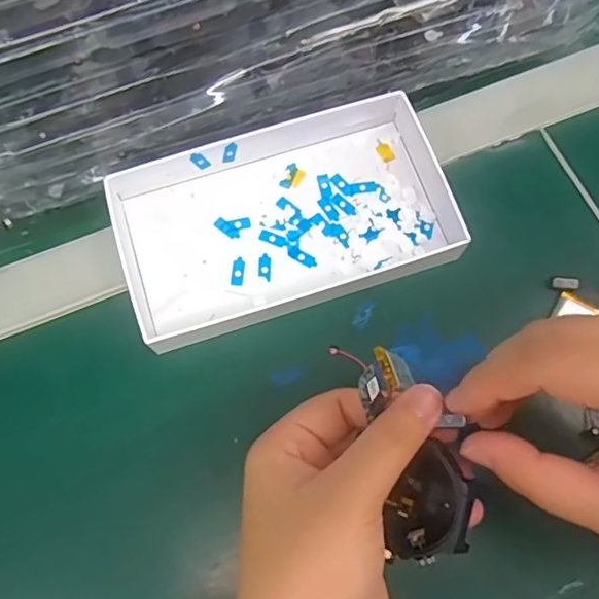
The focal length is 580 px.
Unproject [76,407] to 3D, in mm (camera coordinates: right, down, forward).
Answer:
(-224, 108, 576)

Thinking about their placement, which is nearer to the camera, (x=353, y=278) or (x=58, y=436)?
(x=353, y=278)

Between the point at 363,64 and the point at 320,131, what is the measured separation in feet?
0.143

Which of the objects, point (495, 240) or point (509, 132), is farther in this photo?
point (509, 132)

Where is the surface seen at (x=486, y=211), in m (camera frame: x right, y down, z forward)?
(0.106, -0.050, 0.329)

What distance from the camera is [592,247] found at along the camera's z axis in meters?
0.323

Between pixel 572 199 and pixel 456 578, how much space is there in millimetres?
315

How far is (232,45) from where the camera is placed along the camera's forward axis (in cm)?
29.4

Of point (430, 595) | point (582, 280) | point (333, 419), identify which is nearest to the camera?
point (333, 419)

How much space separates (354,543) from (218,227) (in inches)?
7.49

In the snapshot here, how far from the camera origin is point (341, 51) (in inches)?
12.42

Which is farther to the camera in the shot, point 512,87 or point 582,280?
point 512,87

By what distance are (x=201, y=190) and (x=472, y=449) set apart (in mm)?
207

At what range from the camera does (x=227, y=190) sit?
0.333 metres

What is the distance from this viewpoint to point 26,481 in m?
0.519

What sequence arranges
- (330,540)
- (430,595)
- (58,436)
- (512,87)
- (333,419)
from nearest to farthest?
(330,540) → (333,419) → (512,87) → (430,595) → (58,436)

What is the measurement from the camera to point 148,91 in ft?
0.976

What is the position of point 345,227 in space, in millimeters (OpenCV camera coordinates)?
(26, -41, 327)

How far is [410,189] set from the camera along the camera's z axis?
1.090 feet

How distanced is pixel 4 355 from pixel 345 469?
0.447 m

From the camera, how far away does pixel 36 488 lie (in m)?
0.523

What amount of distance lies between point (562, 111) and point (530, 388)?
256mm

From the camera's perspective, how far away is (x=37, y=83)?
0.884 feet
